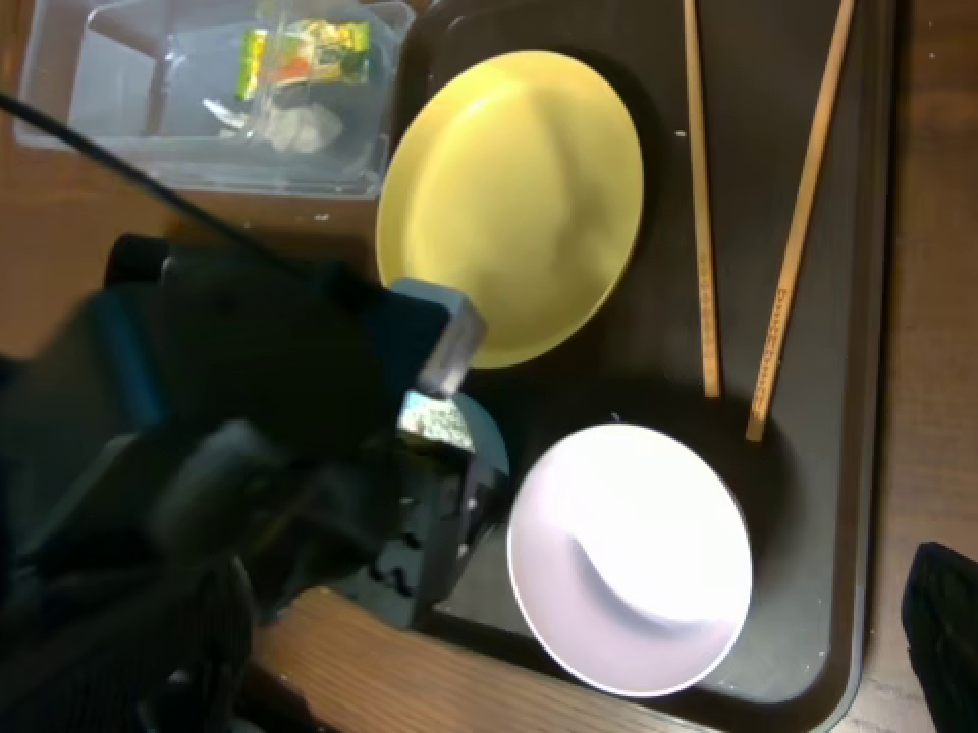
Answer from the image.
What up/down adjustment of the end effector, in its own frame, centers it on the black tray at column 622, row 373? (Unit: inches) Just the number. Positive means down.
3.1
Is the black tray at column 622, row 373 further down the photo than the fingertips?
no
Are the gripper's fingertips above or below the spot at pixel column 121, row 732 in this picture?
above
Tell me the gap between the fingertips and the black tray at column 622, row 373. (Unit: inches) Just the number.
10.2
